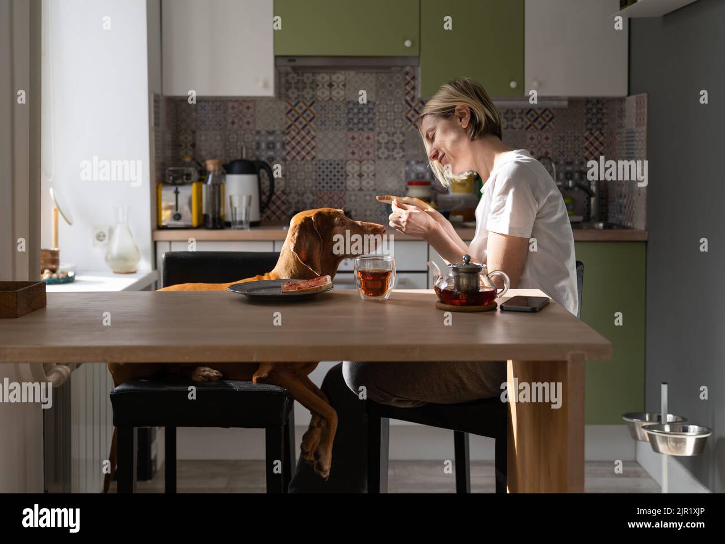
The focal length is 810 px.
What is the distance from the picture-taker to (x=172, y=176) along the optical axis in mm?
3700

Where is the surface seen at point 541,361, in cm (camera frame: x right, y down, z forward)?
(36, 18, 163)

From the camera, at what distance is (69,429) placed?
255cm

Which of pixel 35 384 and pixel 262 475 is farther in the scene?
pixel 262 475

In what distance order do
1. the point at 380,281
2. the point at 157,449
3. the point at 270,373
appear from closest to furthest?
the point at 380,281, the point at 270,373, the point at 157,449

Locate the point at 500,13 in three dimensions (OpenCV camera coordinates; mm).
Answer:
(608, -1137, 3581)

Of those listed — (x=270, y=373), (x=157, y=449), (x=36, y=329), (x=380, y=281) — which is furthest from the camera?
(x=157, y=449)

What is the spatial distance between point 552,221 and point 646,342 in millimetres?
1649

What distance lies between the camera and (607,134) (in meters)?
4.02

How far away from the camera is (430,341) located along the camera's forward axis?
1.30 meters

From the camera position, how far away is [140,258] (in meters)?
3.52

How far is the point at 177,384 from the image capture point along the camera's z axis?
2.07 metres

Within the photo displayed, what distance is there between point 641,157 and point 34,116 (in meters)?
2.55

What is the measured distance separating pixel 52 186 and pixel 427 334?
8.27 feet

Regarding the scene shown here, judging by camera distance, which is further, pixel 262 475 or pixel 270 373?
pixel 262 475

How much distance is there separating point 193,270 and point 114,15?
1.54m

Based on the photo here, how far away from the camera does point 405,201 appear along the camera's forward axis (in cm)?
224

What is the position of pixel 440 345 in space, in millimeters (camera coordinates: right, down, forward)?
(123, 115, 1274)

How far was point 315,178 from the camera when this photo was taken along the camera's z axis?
4094 millimetres

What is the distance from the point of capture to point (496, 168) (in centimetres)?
223

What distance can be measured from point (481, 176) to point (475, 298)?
0.90 meters
